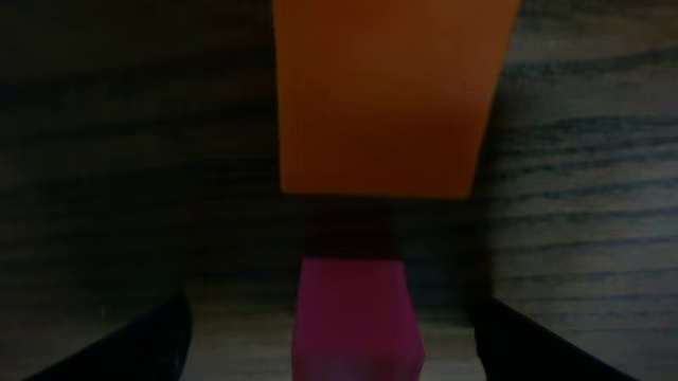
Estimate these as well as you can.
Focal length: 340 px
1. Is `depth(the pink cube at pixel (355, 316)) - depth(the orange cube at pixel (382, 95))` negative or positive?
Positive.
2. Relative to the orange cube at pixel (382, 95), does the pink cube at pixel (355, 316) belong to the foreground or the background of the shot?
The background.
